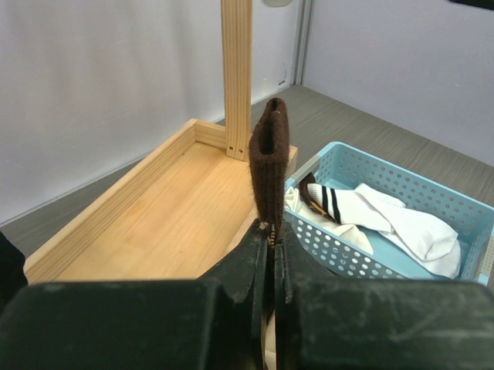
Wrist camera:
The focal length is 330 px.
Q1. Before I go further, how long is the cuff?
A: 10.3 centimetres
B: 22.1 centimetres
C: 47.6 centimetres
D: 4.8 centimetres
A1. D

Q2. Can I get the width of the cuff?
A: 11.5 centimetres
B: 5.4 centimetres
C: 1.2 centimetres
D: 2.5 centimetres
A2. C

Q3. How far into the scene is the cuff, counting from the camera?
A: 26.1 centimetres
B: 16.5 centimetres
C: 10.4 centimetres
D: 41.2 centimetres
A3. C

